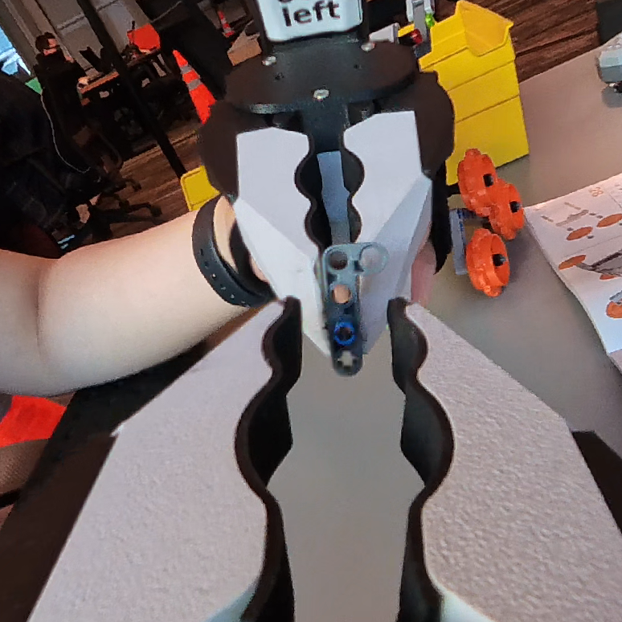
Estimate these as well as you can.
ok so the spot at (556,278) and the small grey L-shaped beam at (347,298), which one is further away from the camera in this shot When the spot at (556,278) and the small grey L-shaped beam at (347,298) are compared by camera distance, the farther is the spot at (556,278).
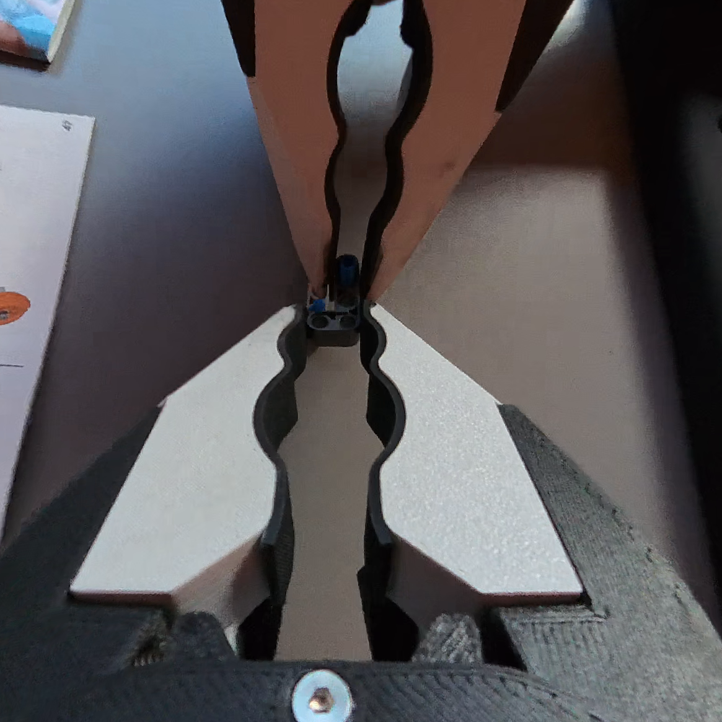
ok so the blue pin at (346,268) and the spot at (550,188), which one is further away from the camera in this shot When the blue pin at (346,268) and the spot at (550,188) are compared by camera distance, the farther is the spot at (550,188).
